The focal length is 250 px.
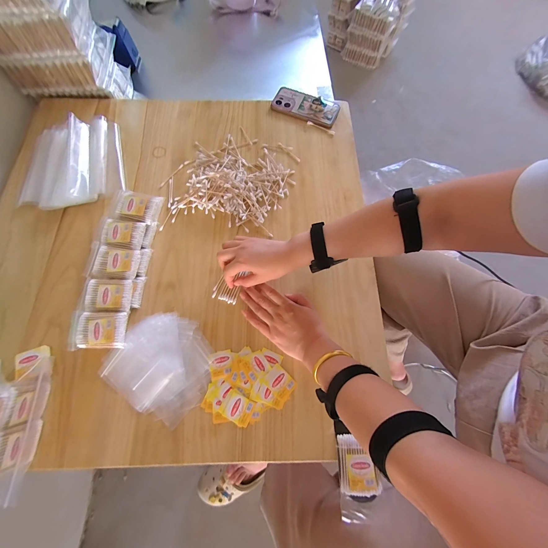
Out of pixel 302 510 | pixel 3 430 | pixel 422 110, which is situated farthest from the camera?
pixel 422 110

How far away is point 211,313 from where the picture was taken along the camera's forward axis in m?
0.457

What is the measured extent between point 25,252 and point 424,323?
0.787 metres

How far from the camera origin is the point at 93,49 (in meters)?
0.559

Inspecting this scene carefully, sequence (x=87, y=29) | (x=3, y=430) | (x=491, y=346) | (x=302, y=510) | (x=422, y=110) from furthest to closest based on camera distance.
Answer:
(x=422, y=110), (x=87, y=29), (x=302, y=510), (x=491, y=346), (x=3, y=430)

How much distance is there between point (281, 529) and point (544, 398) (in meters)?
0.510

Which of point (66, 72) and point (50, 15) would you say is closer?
point (50, 15)

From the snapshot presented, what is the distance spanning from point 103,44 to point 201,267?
2.006ft

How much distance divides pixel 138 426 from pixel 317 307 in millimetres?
352

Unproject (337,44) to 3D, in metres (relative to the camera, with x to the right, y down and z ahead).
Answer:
(0.352, -1.270, 1.365)

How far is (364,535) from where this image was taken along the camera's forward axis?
1.189 ft

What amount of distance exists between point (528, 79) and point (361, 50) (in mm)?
866

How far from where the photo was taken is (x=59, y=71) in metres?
0.559

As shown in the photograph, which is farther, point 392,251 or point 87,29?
point 87,29

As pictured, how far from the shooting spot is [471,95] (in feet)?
4.273

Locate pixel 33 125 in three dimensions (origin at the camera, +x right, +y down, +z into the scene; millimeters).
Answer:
(-562, -347, 579)

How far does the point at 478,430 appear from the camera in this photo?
1.124 feet

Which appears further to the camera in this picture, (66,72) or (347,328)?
(66,72)

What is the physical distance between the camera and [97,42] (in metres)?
0.581

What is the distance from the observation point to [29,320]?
0.440m

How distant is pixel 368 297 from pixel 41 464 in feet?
1.938

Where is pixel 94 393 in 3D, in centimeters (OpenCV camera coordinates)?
(-29.5, 19.6, 40.7)

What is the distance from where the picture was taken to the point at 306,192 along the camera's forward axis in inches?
21.31
